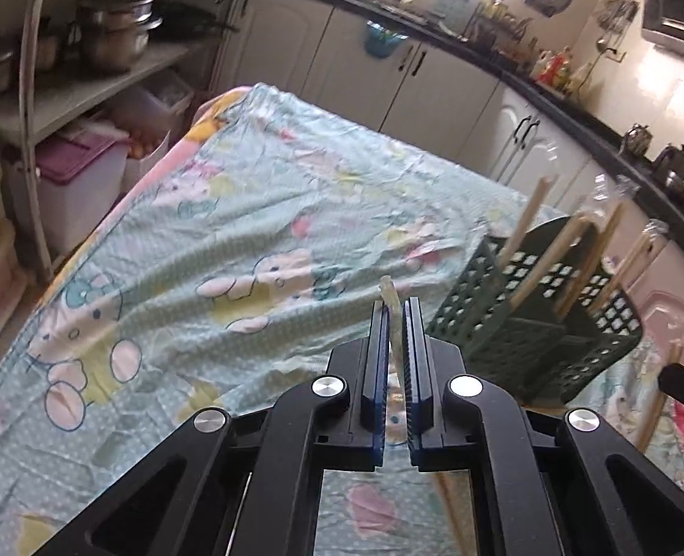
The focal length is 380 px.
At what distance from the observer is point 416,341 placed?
3.92 inches

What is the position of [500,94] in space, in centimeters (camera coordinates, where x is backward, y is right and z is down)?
(-141.2, 68.7, -79.9)

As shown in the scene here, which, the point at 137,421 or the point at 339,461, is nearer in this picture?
the point at 339,461

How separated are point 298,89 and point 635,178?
4.587ft

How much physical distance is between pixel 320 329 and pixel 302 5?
4.962 feet

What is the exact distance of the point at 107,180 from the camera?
2.700 ft

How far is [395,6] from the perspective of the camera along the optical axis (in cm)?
156.7

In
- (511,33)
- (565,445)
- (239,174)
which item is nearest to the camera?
(565,445)

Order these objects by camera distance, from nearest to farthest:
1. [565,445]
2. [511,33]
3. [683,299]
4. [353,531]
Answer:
[565,445], [353,531], [683,299], [511,33]

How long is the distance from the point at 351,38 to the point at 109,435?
161.7 cm

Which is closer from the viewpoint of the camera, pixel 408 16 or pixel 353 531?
pixel 353 531

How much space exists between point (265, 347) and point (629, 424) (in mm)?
404

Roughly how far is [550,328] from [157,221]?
341mm

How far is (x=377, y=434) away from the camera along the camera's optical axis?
0.07 metres

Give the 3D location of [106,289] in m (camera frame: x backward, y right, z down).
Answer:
(-0.250, -0.182, 0.015)

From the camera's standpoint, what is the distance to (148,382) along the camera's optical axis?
221mm

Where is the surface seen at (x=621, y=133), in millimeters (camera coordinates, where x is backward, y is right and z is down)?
(-1280, 1267, -629)

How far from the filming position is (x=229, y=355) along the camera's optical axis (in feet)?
0.85

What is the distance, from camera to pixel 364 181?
1.647 feet

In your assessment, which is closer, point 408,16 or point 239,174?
point 239,174

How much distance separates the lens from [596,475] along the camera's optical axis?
49 mm

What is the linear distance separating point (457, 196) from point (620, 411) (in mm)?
405

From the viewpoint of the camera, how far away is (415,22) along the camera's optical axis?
137.9 centimetres
